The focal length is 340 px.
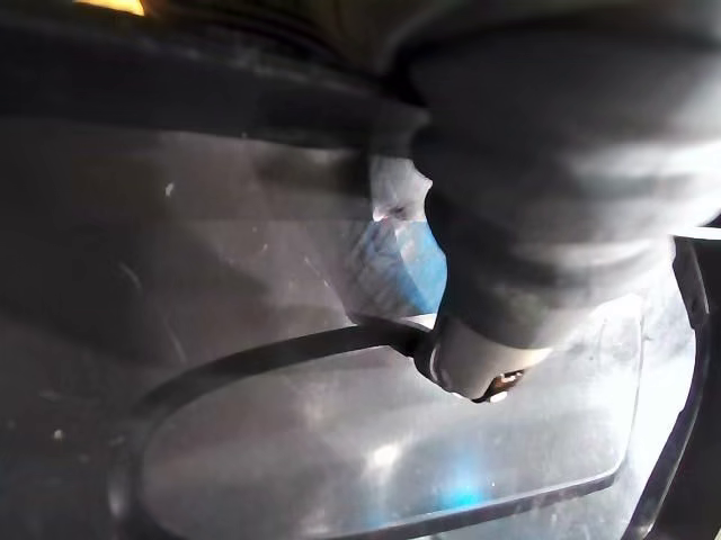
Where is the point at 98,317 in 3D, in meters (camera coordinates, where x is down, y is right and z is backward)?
(0.010, -0.075, -0.093)

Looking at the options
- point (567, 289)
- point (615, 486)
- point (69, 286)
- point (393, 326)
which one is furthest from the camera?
point (615, 486)

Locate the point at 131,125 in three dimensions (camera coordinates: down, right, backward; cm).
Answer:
(-3.9, -6.0, -8.5)

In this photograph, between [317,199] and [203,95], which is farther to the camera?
[317,199]

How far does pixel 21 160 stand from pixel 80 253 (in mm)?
25

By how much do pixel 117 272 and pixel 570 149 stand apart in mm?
109

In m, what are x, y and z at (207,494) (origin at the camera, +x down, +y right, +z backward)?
(0.066, -0.050, -0.105)

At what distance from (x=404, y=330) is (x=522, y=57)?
0.096 m

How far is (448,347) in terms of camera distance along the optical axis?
0.090m

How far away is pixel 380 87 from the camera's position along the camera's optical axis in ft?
0.217

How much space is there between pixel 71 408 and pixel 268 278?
0.062 meters

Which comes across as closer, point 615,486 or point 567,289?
point 567,289

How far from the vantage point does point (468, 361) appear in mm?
89

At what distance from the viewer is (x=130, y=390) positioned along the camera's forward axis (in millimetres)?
99

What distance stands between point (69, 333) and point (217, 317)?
0.036m

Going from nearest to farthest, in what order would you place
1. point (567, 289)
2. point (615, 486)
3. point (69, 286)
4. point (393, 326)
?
point (567, 289) → point (69, 286) → point (393, 326) → point (615, 486)

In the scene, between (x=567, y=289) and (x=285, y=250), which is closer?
(x=567, y=289)

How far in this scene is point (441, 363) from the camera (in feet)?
0.318

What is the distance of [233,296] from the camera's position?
0.107 m

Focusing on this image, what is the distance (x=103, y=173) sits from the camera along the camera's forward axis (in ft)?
0.286

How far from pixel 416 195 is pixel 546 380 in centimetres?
11.2

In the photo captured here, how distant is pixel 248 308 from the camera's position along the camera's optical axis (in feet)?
0.359

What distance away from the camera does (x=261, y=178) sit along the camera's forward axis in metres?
0.102
